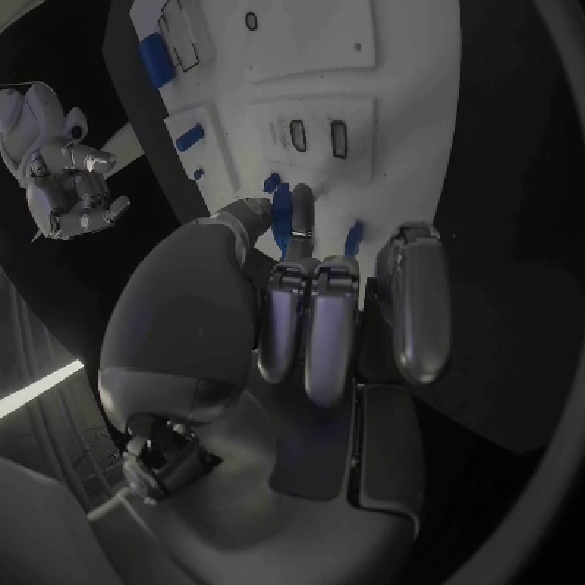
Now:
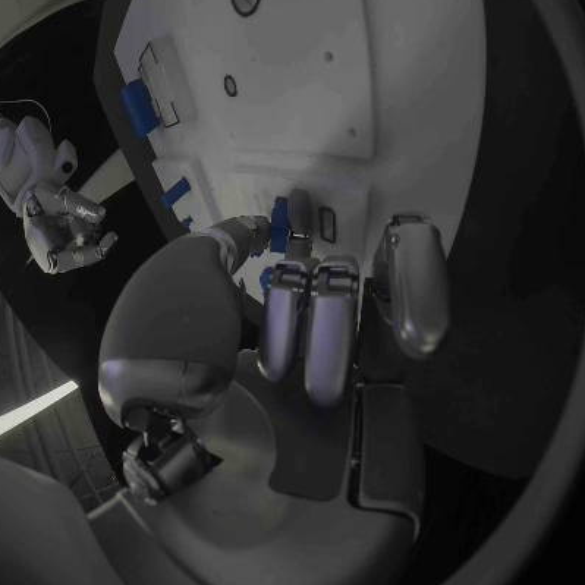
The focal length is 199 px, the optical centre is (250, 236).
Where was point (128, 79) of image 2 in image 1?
[143, 36]
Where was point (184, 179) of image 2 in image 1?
[198, 126]
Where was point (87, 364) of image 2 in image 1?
[92, 340]
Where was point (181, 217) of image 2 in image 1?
[191, 173]
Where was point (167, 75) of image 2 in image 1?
[190, 20]
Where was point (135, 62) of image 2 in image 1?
[156, 15]
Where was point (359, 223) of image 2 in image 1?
[368, 132]
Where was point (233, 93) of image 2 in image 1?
[254, 27]
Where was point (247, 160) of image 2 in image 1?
[263, 93]
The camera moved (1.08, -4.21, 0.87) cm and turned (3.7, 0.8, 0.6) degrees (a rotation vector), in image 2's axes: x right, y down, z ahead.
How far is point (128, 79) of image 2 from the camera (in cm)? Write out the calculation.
Match in image 1: (143, 36)
Lens distortion: too large to triangulate
Depth ≈ 23.3 cm
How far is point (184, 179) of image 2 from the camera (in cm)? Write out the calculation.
Match in image 1: (198, 126)
Lens distortion: too large to triangulate
Depth ≈ 23.7 cm
